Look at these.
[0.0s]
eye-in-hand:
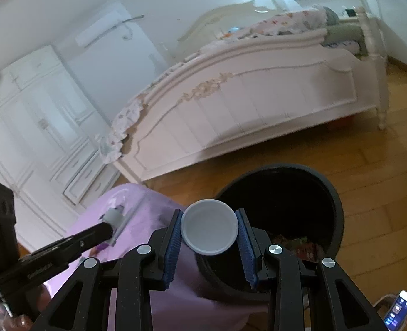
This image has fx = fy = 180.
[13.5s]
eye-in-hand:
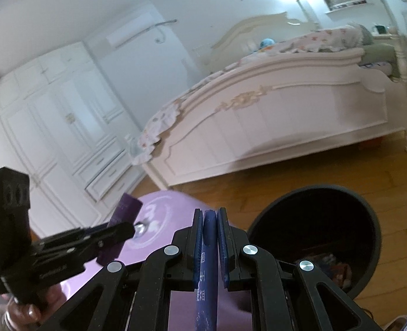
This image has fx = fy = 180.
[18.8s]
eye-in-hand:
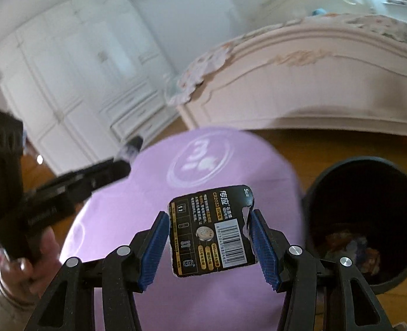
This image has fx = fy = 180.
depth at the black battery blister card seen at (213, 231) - 11.0 cm
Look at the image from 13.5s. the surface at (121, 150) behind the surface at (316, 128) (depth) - 167.1 cm
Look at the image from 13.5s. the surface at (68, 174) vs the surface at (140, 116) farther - the surface at (140, 116)
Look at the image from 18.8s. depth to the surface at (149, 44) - 216.2 cm
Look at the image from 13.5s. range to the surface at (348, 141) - 73.8 cm
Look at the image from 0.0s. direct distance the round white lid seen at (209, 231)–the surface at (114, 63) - 314.4 cm
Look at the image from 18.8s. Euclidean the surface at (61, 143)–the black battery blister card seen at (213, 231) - 216.1 cm
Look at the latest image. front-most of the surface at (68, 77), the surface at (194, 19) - the surface at (68, 77)
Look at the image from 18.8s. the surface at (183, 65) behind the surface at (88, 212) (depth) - 210.2 cm
